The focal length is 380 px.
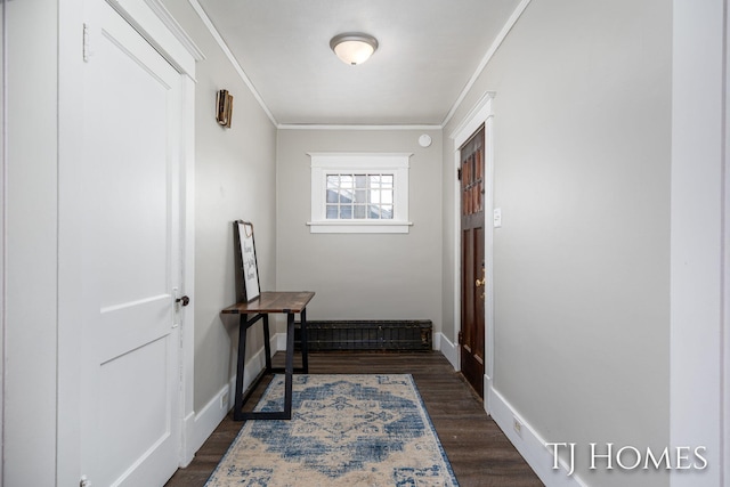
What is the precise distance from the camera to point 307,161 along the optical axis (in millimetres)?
4570

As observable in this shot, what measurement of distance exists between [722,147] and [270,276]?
3844 mm

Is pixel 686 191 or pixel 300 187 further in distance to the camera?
pixel 300 187

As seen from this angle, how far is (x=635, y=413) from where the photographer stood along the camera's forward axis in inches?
52.3

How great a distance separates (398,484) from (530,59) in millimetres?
2382

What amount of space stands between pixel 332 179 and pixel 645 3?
3608 mm

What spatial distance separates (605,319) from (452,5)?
6.32ft

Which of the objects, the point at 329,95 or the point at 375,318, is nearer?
the point at 329,95

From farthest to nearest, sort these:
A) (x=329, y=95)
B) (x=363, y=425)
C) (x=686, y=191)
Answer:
1. (x=329, y=95)
2. (x=363, y=425)
3. (x=686, y=191)

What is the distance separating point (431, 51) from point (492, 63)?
445 millimetres

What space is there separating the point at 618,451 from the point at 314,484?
1.38 m

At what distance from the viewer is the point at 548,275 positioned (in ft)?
6.39

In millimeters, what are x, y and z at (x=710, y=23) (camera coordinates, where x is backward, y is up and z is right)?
(-1062, 613, 961)

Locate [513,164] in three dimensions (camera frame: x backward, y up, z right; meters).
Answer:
(-2.39, 0.49, 0.93)

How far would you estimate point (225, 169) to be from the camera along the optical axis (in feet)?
9.14

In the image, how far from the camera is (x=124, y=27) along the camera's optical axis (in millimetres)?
1597

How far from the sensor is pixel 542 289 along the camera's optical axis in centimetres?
201

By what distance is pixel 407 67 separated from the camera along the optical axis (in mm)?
3070

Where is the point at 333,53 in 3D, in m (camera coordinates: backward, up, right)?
(-2.82, 1.41, -0.23)

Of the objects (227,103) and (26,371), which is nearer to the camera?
(26,371)

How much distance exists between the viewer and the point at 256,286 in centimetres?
327

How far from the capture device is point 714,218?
1.06 metres

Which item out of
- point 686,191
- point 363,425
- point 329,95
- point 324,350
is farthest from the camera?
point 324,350
